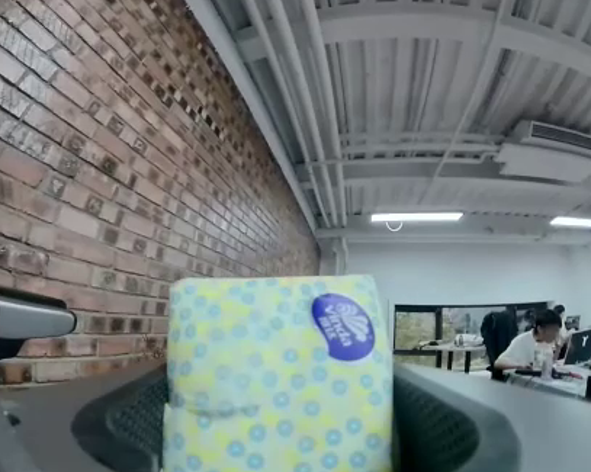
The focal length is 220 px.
In this photo, does the point at [401, 121] lie less than 5 m from the point the shot was taken from? Yes or no? -> yes
Please tell me the depth of the point at [369, 173] as seen from the camera. -> 2.55 m
What's the range from the camera to the point at [132, 83]? -> 0.53 m
How far do you reckon the point at [151, 328] is from the point at [420, 159]? -> 2.69 m
Looking at this photo, what's the depth of the point at [151, 328]? -> 0.59 m
Which is the more distant of the point at [466, 220] and the point at [420, 159]? -> the point at [466, 220]
What is the depth value of the point at [289, 111]? -> 1.50 m
If you stretched a string from the point at [401, 121] straight to the point at [369, 173], how long would it be? -> 0.71 m
